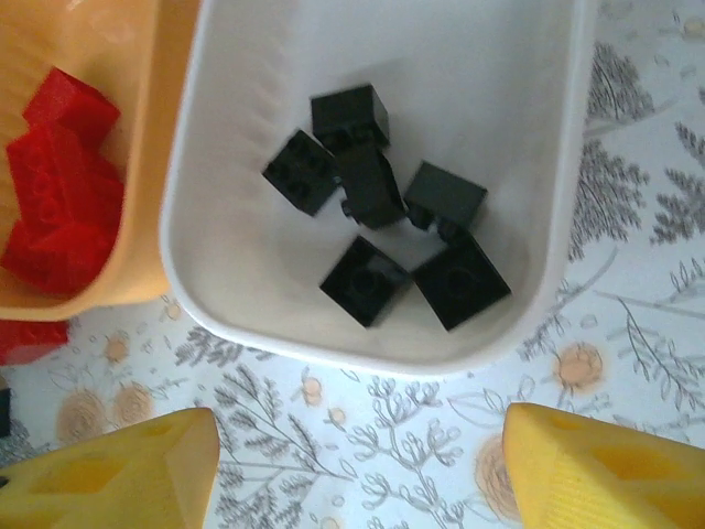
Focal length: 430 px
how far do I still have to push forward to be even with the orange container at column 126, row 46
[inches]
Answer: about 10.2 in
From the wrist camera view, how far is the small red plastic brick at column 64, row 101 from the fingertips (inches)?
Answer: about 10.9 in
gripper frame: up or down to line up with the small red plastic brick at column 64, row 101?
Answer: up
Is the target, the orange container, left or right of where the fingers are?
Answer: left
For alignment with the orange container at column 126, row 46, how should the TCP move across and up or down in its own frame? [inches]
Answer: left: 6.2 in / up: 3.3 in
